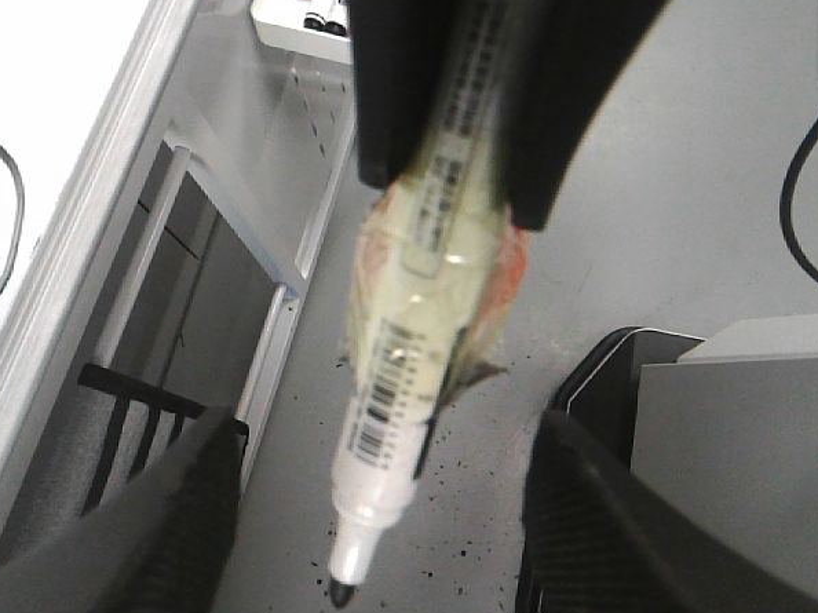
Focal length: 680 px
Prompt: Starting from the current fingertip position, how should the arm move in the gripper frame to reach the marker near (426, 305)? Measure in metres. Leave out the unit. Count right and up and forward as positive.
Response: +0.006, +0.033, -0.010

